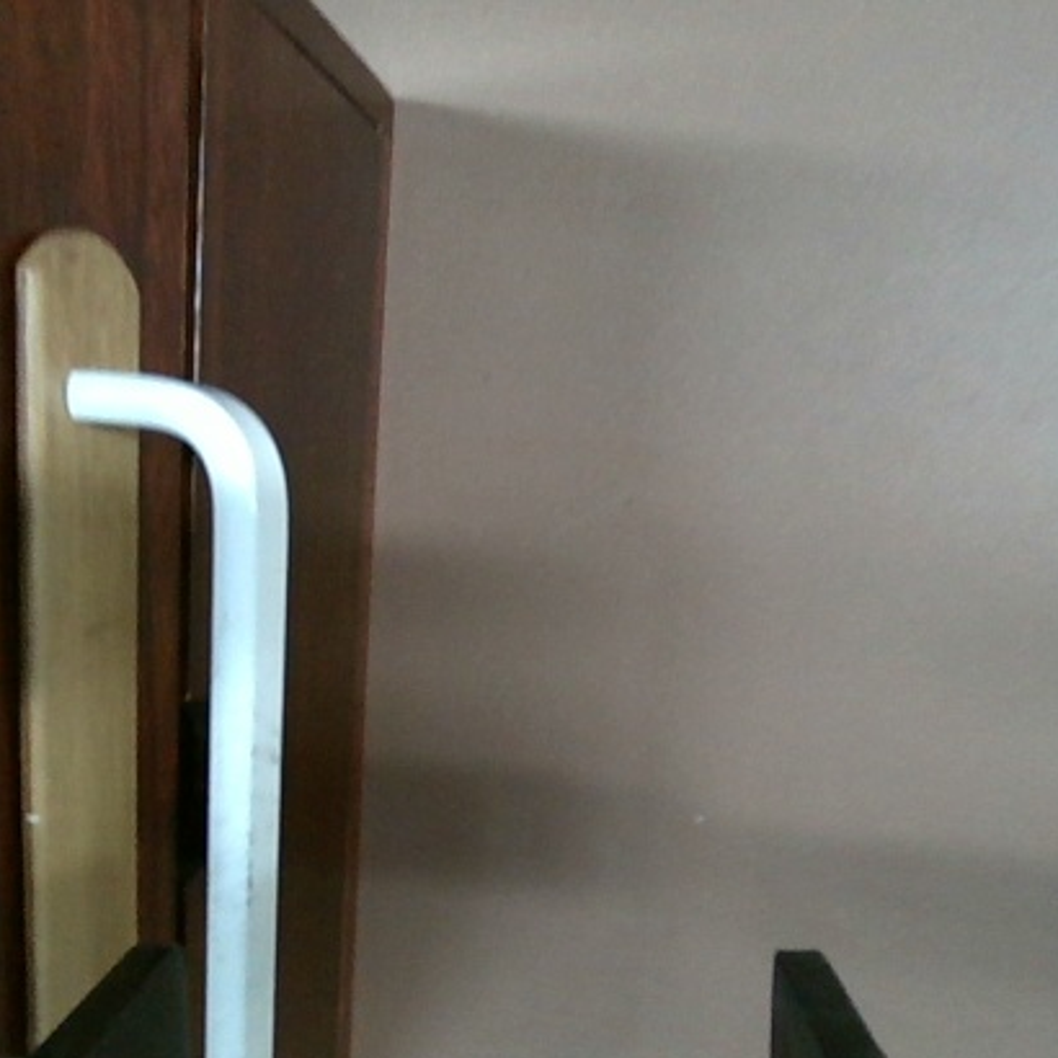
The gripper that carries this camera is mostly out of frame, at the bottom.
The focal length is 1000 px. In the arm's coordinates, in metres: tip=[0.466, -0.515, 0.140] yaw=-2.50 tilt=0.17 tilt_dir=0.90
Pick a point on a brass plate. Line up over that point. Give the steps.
Brass plate: at (78, 646)
Spot straight below the gripper: (585, 770)
Gap right in the picture ≈ -0.062 m
Gap up in the picture ≈ 0.060 m
Picture right, in the arm's axes = (cos(yaw), sin(yaw)) = (cos(-2.50), sin(-2.50)) = (-0.801, -0.598)
Picture up, in the arm's axes = (-sin(yaw), cos(yaw)) = (0.598, -0.801)
Move = gap right * picture right + gap up * picture up = -0.062 * (-0.801, -0.598) + 0.060 * (0.598, -0.801) = (0.086, -0.011) m
Goal = tip + move = (0.466, -0.515) + (0.086, -0.011) = (0.552, -0.526) m
Distance to move = sqrt(0.086^2 + (-0.011)^2) = 0.087 m
Lined up before moving (within 0.02 m)? 0.087 >= 0.02, so no
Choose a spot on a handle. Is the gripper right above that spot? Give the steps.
Handle: at (236, 772)
Spot straight below the gripper: (585, 770)
Gap right in the picture ≈ -0.035 m
Gap up in the picture ≈ 0.042 m
Picture right, in the arm's axes = (cos(yaw), sin(yaw)) = (cos(-2.50), sin(-2.50)) = (-0.801, -0.598)
Picture up, in the arm's axes = (-sin(yaw), cos(yaw)) = (0.598, -0.801)
Move = gap right * picture right + gap up * picture up = -0.035 * (-0.801, -0.598) + 0.042 * (0.598, -0.801) = (0.053, -0.013) m
Goal = tip + move = (0.466, -0.515) + (0.053, -0.013) = (0.519, -0.528) m
Distance to move = sqrt(0.053^2 + (-0.013)^2) = 0.055 m
Lined up (within 0.02 m)? 0.055 >= 0.02, so no
